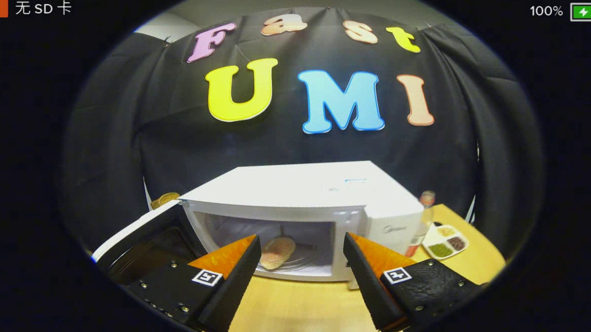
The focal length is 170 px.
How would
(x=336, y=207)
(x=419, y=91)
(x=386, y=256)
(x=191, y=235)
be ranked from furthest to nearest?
(x=419, y=91), (x=191, y=235), (x=336, y=207), (x=386, y=256)

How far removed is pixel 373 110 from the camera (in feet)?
1.98

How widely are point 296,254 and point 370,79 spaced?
795mm

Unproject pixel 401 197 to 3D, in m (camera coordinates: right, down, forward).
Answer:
(0.157, 0.053, 0.200)

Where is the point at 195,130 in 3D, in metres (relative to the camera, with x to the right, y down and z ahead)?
(-0.467, -0.191, 0.638)

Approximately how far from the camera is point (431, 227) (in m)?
0.35

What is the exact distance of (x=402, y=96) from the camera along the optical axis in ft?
1.88

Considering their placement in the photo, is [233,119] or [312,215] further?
[233,119]

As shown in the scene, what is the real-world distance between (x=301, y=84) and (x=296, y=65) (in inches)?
4.67

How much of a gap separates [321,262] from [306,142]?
502 mm

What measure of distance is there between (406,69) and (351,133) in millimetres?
535

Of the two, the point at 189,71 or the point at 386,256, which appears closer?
the point at 386,256

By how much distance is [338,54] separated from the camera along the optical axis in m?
0.57

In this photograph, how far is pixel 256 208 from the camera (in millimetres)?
222

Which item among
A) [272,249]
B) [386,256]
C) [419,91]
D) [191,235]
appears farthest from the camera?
[419,91]

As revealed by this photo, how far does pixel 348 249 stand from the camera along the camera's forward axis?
0.12 meters

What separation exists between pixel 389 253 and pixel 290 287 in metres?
0.29

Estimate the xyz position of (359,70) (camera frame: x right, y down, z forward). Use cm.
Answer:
(28.3, -49.6, 57.5)

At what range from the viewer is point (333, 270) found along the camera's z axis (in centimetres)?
24.0

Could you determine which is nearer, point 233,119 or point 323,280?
point 323,280

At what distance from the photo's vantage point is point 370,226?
174 millimetres

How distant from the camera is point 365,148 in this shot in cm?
63.7

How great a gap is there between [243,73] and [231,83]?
0.07 metres
